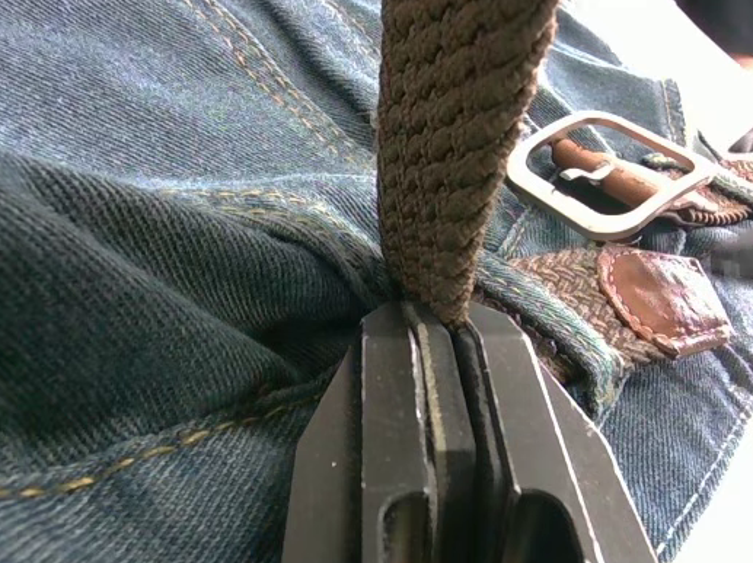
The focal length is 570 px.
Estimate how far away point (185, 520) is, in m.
0.071
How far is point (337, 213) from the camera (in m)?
0.113
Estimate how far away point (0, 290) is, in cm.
6.0
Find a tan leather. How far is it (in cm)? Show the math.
Position in the image: (660, 294)
Endpoints: (635, 250), (693, 352)
Size in the image = √((693 − 635)² + (352 − 250)²) = 117 px
True size ≈ 2.6 cm
Distance = focal length × true size / size in the image = 570 × 2.6 / 117 = 12.7 cm
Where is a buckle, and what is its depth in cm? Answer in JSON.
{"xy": [599, 226], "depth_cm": 12.8}
